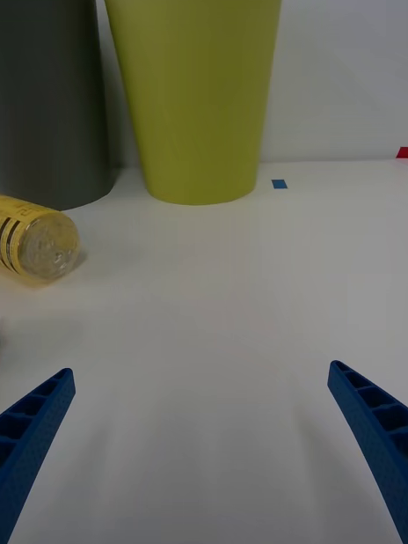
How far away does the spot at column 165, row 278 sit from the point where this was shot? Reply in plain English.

From the viewpoint of this photo, the spot at column 165, row 278 is 30.7 cm away.

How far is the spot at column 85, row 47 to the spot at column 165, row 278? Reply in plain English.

Taking depth into account, the spot at column 85, row 47 and the spot at column 165, row 278 are 28.0 cm apart.

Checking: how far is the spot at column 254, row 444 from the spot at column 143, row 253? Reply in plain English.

The real-world distance between the spot at column 254, row 444 and the spot at column 143, row 253 is approximately 21.7 cm.

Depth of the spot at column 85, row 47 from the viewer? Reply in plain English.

Measured from the camera, the spot at column 85, row 47 is 37.7 cm away.

